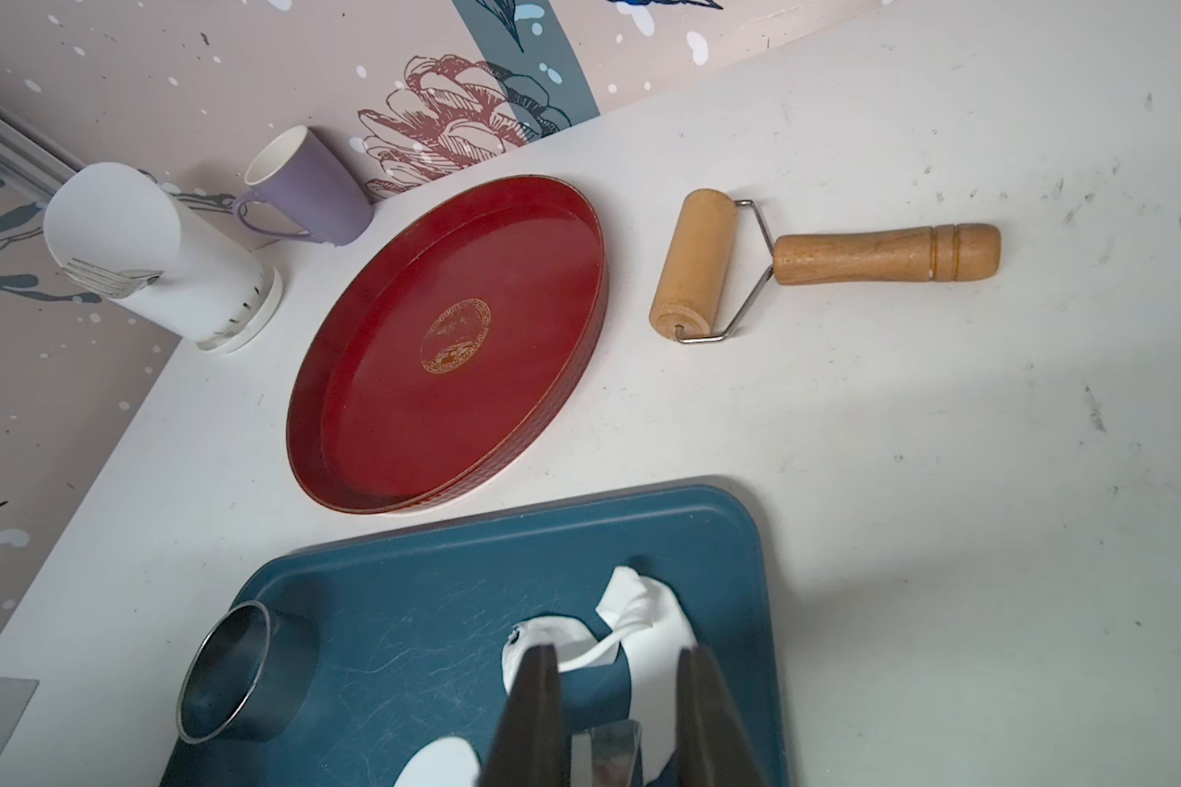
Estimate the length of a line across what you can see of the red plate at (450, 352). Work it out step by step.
Real size ~ 29.7 cm
Edge pixels: (308, 493), (592, 209)
Size in pixels = sqrt((592 - 308)**2 + (493 - 209)**2) = 402 px
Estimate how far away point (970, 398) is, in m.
0.268
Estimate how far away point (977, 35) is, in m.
0.393
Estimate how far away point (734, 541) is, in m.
0.274
